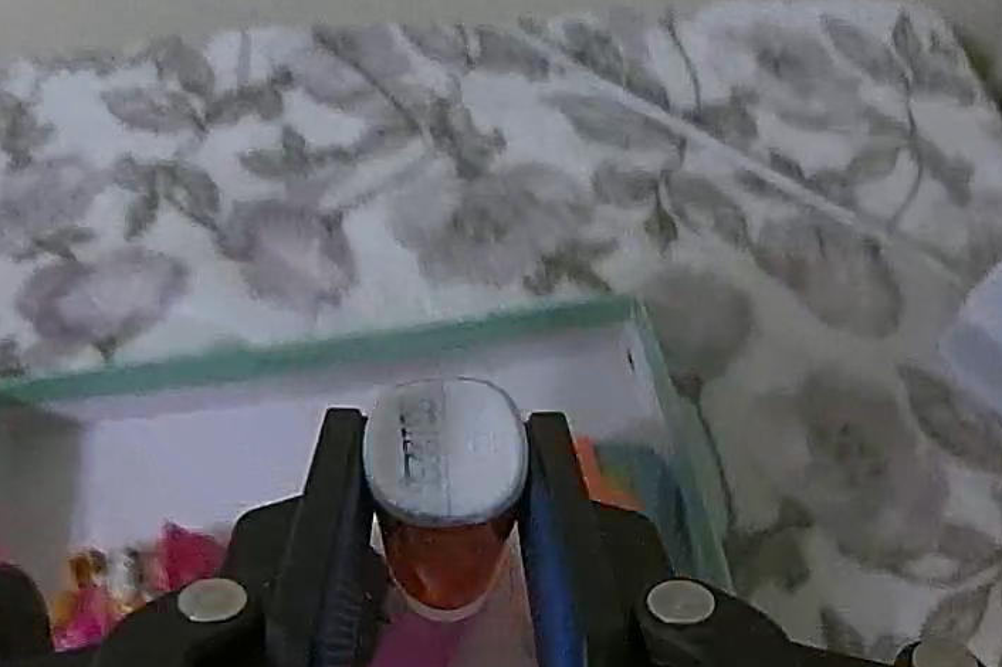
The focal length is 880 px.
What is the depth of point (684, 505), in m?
0.241
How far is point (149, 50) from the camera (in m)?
0.422
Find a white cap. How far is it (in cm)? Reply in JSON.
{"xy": [446, 450], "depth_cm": 10.5}
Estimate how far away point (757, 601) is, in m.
0.235
